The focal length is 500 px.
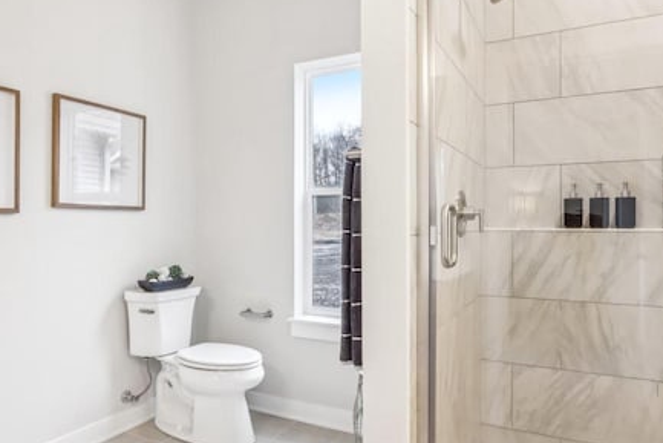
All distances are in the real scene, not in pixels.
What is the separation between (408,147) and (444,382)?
0.69 m

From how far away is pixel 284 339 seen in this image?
291cm

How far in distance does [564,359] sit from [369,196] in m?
1.06

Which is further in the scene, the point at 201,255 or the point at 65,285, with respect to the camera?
the point at 201,255

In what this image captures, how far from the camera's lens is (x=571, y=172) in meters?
1.77

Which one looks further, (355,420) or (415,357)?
(355,420)

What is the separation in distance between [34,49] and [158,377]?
1.76 meters

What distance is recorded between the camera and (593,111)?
69.2 inches

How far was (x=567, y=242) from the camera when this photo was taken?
178cm

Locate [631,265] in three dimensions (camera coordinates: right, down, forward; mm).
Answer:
(994, 149, 1687)

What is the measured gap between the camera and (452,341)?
60.8 inches

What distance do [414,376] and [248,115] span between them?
2158mm

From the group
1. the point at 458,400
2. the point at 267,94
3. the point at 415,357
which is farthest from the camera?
the point at 267,94

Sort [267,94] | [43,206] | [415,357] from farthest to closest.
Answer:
[267,94], [43,206], [415,357]

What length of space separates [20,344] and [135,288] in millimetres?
669

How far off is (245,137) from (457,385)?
2.00 metres

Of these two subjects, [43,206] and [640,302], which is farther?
[43,206]

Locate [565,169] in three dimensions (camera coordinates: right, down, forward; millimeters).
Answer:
(818, -181, 1781)

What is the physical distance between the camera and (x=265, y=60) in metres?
2.98

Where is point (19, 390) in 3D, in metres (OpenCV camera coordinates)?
(-1.41, 0.76, 2.20)

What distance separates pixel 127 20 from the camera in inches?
109

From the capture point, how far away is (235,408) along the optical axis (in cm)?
248

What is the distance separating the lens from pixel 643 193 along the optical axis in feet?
5.44
